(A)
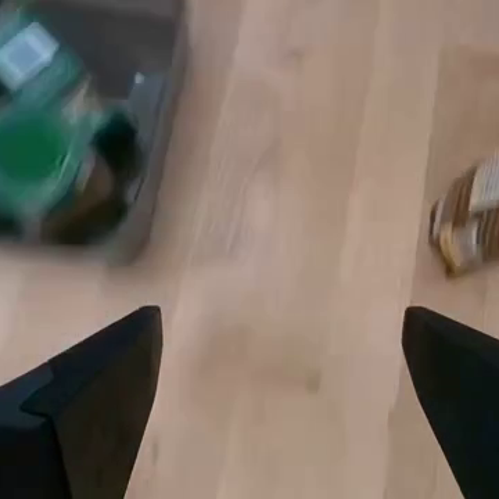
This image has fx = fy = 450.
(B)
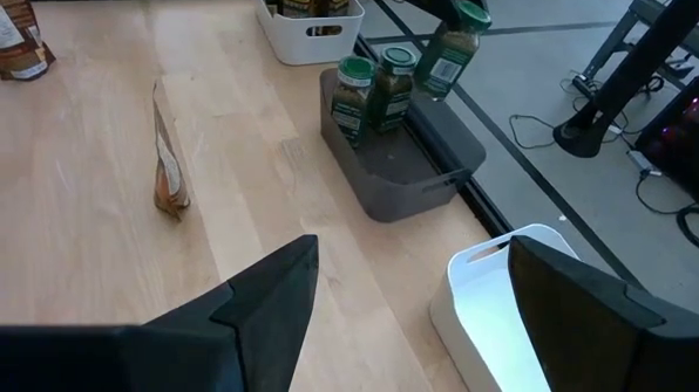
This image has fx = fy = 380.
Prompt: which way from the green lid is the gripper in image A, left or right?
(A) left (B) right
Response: B

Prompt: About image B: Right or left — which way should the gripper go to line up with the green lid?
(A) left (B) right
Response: B

